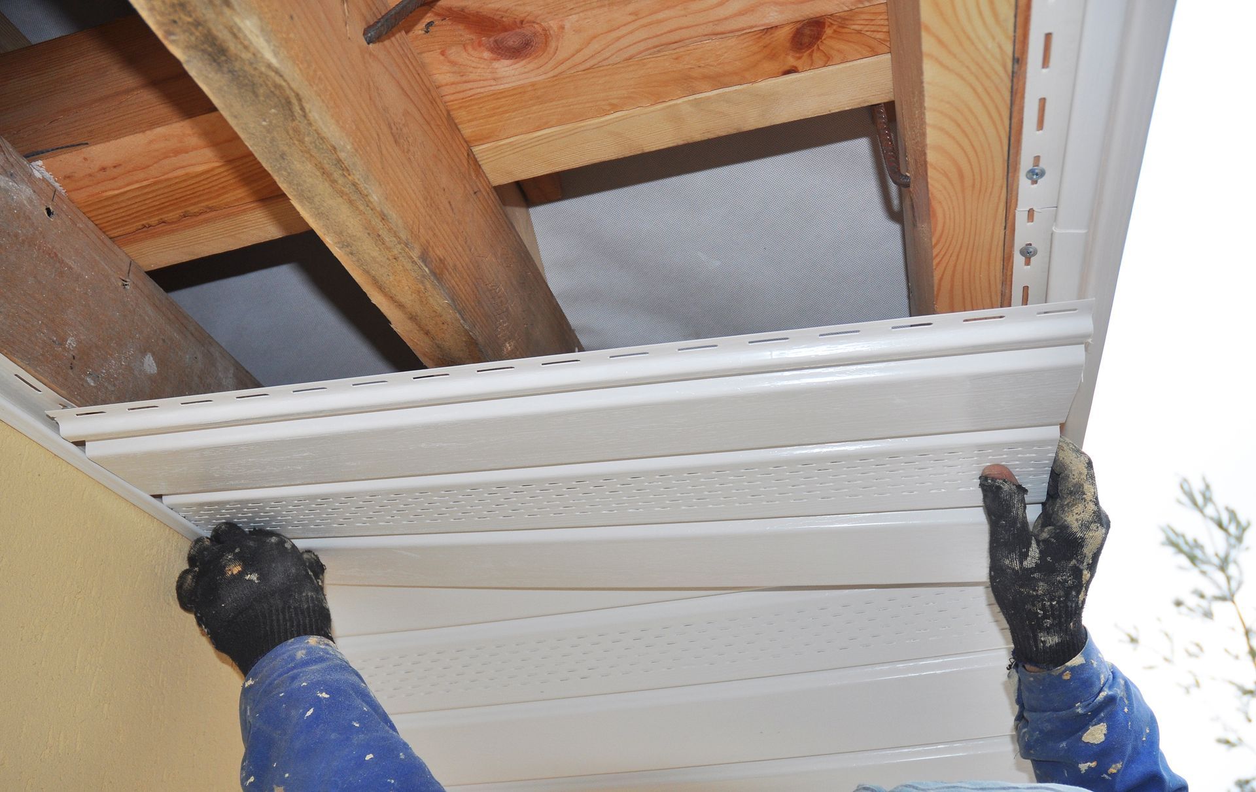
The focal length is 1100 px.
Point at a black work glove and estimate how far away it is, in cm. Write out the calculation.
Location: (1044, 555)
Edge pixels: (1041, 666), (1062, 437)
Apparent size = sqrt((1062 - 1041)^2 + (666 - 437)^2) = 230 px
Physical size: about 21.9 cm
Distance from the camera = focal length * physical size / apparent size = 1100 * 21.9 / 230 = 104.7 cm
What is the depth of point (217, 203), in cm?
101.8
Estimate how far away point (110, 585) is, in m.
1.069
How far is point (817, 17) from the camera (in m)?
0.910
